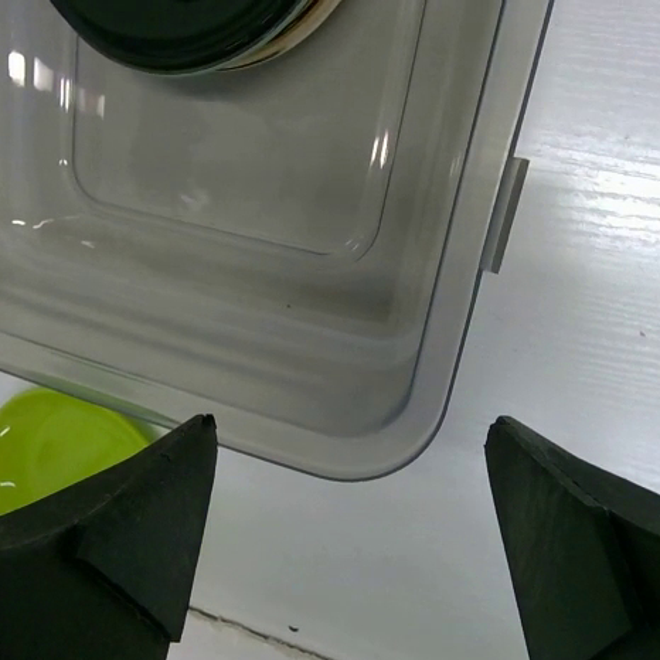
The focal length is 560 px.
Q1. I need the black plate at (163,36) at the lime green plate at (47,439). Do I move it left or right in the picture?
A. right
B. left
A1. B.

Q2. Pick farther or closer: relative to the camera, which way must the lime green plate at (47,439) move to reach the black plate at (163,36)?
A. closer
B. farther
A2. A.

Q3. Assuming the black plate at (163,36) stays put, should the lime green plate at (47,439) be carried down or up in the picture to reach it?
A. down
B. up
A3. B.

